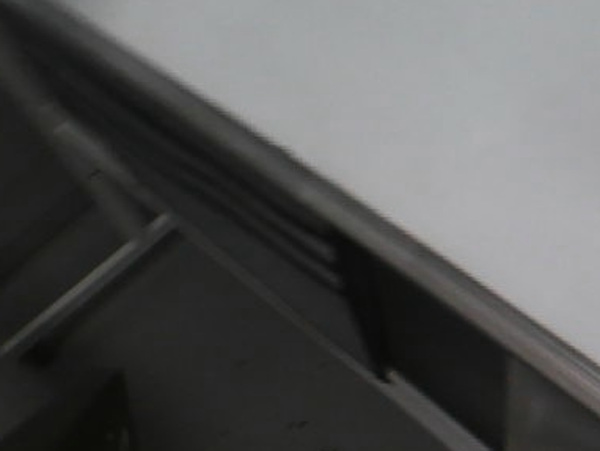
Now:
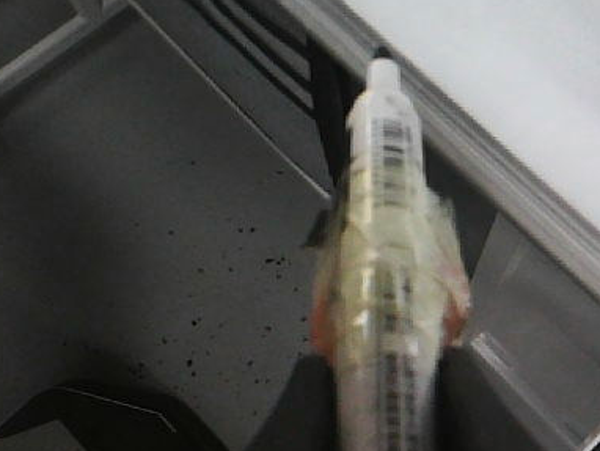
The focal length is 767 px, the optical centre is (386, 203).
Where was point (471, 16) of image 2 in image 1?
[444, 191]
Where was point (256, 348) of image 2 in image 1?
out of view
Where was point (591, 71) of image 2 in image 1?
[539, 220]
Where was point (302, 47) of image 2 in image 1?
[326, 236]
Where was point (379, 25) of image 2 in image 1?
[376, 208]
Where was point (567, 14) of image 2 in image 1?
[513, 180]
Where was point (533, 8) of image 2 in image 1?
[488, 179]
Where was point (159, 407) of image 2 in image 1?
out of view
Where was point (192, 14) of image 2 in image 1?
[231, 223]
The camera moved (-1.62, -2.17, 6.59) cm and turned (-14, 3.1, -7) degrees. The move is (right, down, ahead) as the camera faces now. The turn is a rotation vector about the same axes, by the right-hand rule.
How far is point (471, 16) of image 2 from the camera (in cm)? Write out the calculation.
Same point in image 1: (444, 191)
Lens distortion: small
With the camera's turn undone = (444, 191) rotated by (14, -3.1, 7) degrees = (416, 5)
Parallax in x = 416 - 471 = -55 px
Pixels from centre = 416 - 386 = 30 px
Depth = (focal length × move right - pixels from centre × move ahead) / parallax = (767 × (-1.62) - 30 × 6.59) / (-55) = (-1242.54 - 197.7) / (-55) = -1440.24 / (-55) = 26.2 cm
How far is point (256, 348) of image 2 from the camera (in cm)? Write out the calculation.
Same point in image 1: out of view, so can't triangulate
Depth ≈ 109.3 cm
